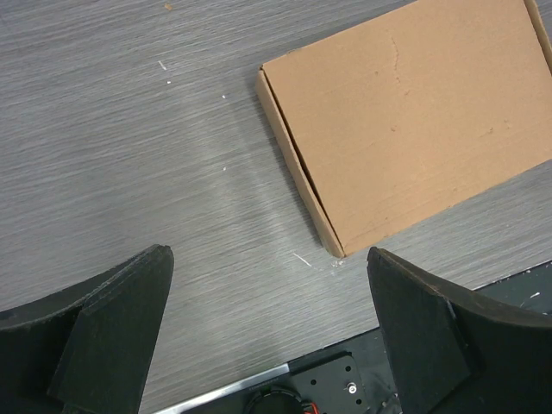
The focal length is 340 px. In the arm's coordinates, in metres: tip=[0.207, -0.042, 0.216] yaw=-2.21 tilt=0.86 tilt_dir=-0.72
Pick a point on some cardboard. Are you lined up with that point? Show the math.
Cardboard: pixel (415, 109)
Spot straight below the gripper: (252, 222)
Error right in the image ~ 0.142 m
Error up in the image ~ 0.103 m
Image right, in the arm's axes = (cos(yaw), sin(yaw)) = (cos(-2.21), sin(-2.21)) = (-0.597, -0.803)
Image up, in the arm's axes = (-sin(yaw), cos(yaw)) = (0.803, -0.597)
Move = error right * image right + error up * image up = 0.142 * (-0.597, -0.803) + 0.103 * (0.803, -0.597) = (-0.002, -0.176) m
New position = tip + move = (0.207, -0.042) + (-0.002, -0.176) = (0.205, -0.218) m
Length of the move = sqrt((-0.002)**2 + (-0.176)**2) = 0.176 m
Lined up (within 0.02 m)? 0.176 >= 0.02, so no
